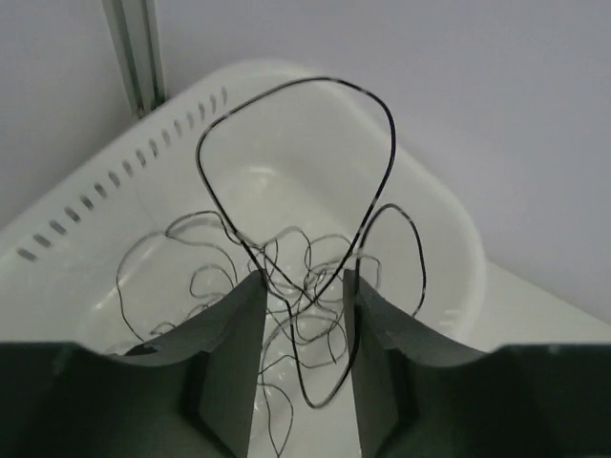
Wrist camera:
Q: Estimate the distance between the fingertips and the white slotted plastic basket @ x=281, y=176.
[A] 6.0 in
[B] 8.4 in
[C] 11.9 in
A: C
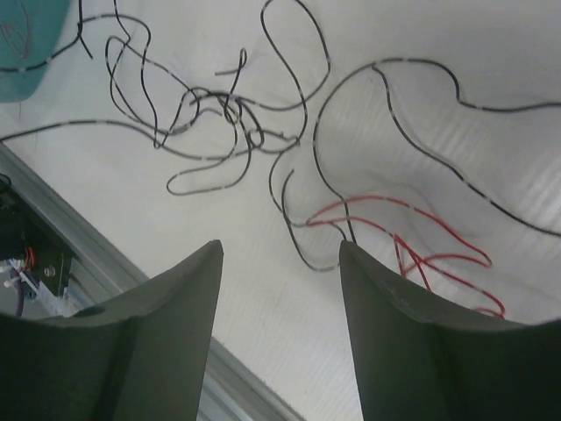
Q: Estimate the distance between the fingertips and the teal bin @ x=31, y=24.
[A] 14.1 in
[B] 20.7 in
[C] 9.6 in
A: A
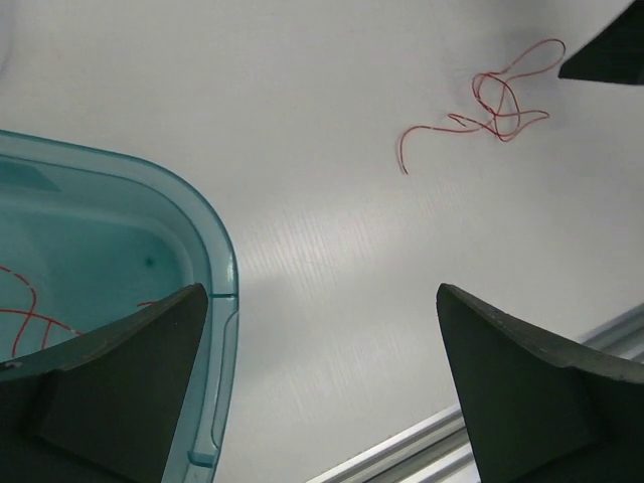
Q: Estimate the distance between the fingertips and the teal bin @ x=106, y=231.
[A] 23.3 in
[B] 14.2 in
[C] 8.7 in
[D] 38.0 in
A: C
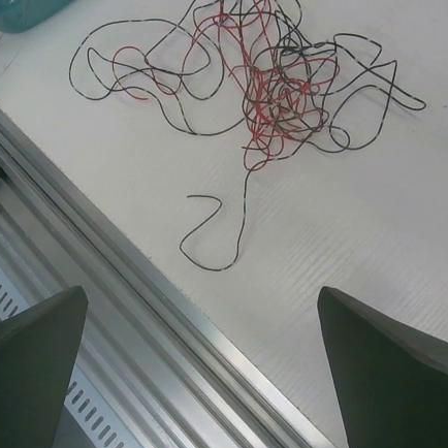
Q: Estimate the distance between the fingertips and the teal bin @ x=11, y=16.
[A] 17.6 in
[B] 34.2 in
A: A
